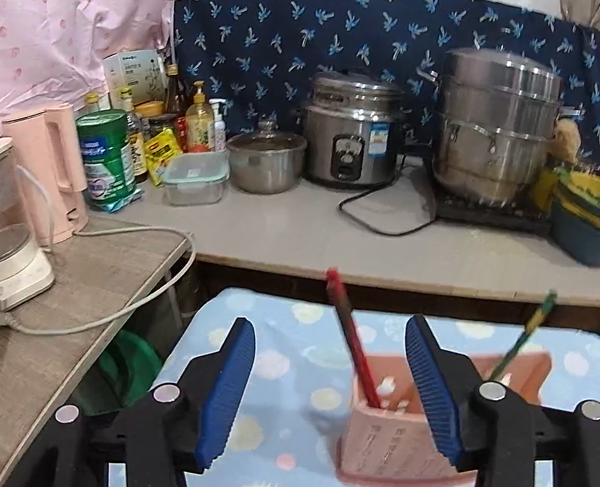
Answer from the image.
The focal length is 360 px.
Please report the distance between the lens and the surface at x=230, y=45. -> 97.5 cm.
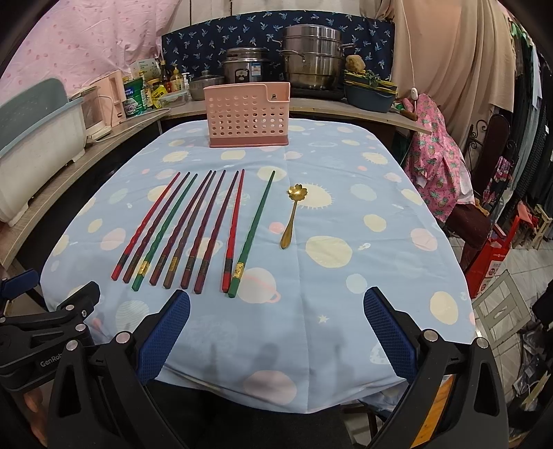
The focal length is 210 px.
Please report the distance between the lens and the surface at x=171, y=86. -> 89.9 cm.
